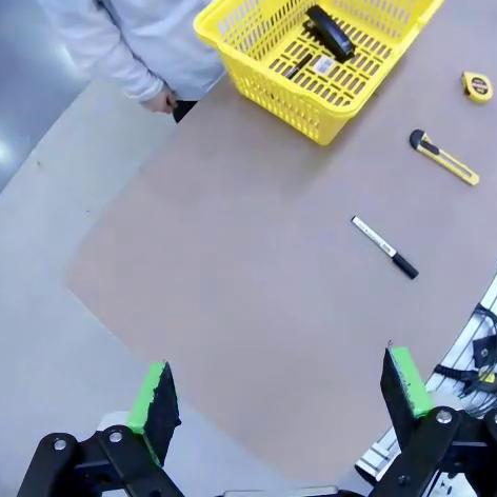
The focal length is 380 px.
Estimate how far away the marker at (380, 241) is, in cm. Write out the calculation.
Actual size ≈ 13.8 cm
Endpoints: (353, 216), (416, 276)
Size in pixels = √((416 − 353)² + (276 − 216)²) = 87 px
Distance from the camera = focal length × actual size / size in pixels = 380 × 13.8 / 87 = 60.3 cm
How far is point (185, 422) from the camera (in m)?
1.389
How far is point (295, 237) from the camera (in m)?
0.595
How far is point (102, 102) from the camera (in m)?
1.659
